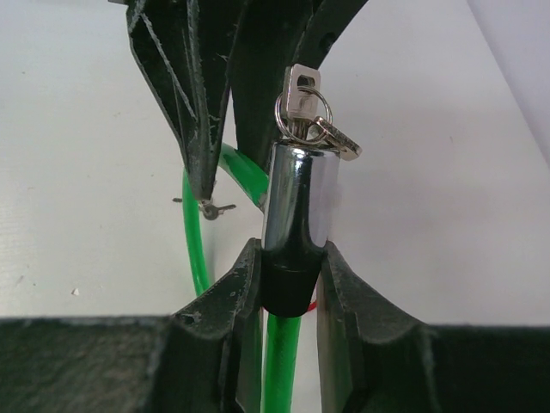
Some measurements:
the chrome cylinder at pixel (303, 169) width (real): 0.020 meters.
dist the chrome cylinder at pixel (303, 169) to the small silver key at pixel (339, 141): 0.015 meters.
